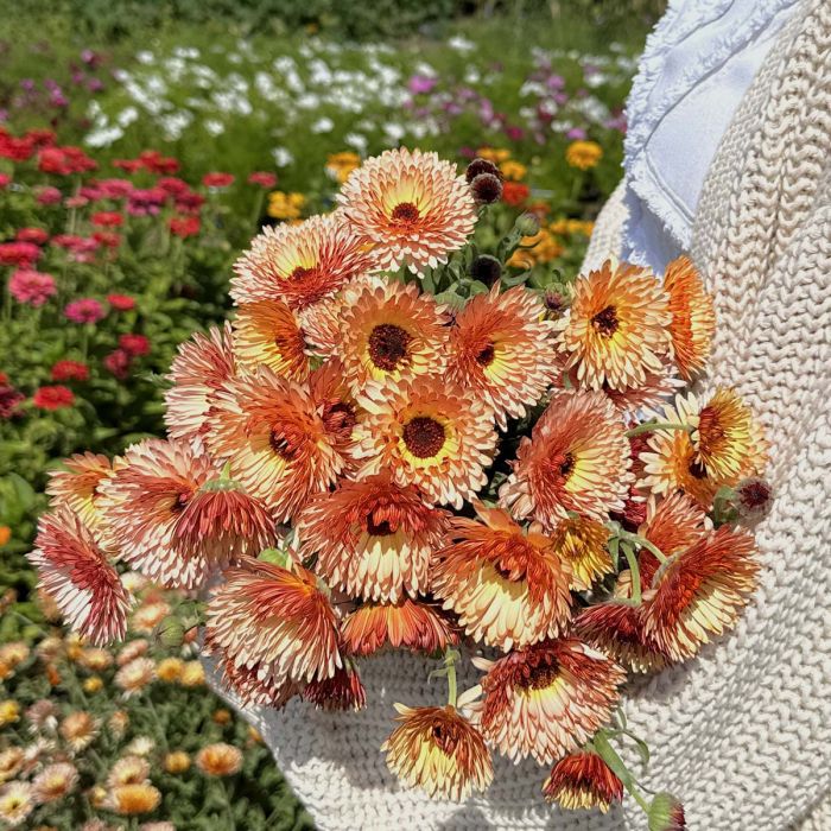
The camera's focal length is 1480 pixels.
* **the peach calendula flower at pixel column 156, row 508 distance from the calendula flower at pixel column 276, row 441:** 7 centimetres
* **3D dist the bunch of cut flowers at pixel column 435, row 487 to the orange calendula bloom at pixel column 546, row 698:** 11 centimetres
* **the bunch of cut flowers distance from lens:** 68 centimetres
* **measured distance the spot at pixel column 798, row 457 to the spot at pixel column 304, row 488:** 24 centimetres
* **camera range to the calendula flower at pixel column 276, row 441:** 69 centimetres
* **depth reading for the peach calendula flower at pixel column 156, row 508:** 72 centimetres
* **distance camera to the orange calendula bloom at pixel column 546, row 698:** 69 centimetres
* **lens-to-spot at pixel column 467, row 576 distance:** 68 centimetres
